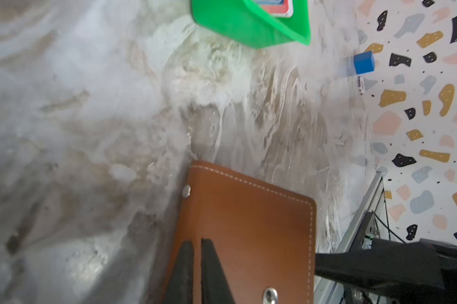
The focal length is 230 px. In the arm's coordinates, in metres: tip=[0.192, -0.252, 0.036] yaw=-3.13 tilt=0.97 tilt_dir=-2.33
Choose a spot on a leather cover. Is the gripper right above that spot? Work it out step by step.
Leather cover: pixel (255, 219)
Spot straight below the gripper: (162, 239)
Error right in the image ~ 0.036 m
Error up in the image ~ 0.008 m
Image right, in the arm's axes = (cos(yaw), sin(yaw)) = (cos(-3.13), sin(-3.13)) = (-1.000, -0.012)
Image up, in the arm's axes = (-sin(yaw), cos(yaw)) = (0.012, -1.000)
Move = error right * image right + error up * image up = 0.036 * (-1.000, -0.012) + 0.008 * (0.012, -1.000) = (-0.036, -0.008) m
Goal = tip + move = (0.192, -0.252) + (-0.036, -0.008) = (0.156, -0.260) m
Distance to move = sqrt((-0.036)**2 + (-0.008)**2) = 0.037 m
Lined up (within 0.02 m)? 0.037 >= 0.02, so no
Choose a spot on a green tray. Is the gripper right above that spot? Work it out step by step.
Green tray: pixel (224, 10)
Spot straight below the gripper: (162, 239)
Error right in the image ~ 0.016 m
Error up in the image ~ 0.111 m
Image right, in the arm's axes = (cos(yaw), sin(yaw)) = (cos(-3.13), sin(-3.13)) = (-1.000, -0.012)
Image up, in the arm's axes = (-sin(yaw), cos(yaw)) = (0.012, -1.000)
Move = error right * image right + error up * image up = 0.016 * (-1.000, -0.012) + 0.111 * (0.012, -1.000) = (-0.015, -0.111) m
Goal = tip + move = (0.192, -0.252) + (-0.015, -0.111) = (0.177, -0.363) m
Distance to move = sqrt((-0.015)**2 + (-0.111)**2) = 0.112 m
Lined up (within 0.02 m)? 0.112 >= 0.02, so no
